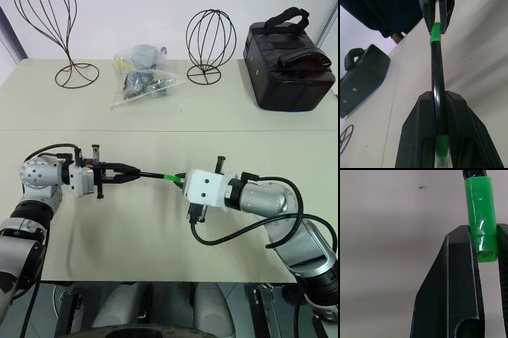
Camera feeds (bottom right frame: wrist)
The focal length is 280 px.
Operator: wondering how long the cap at (480, 218) is
Report lengths in mm.
Robot: Roughly 33mm.
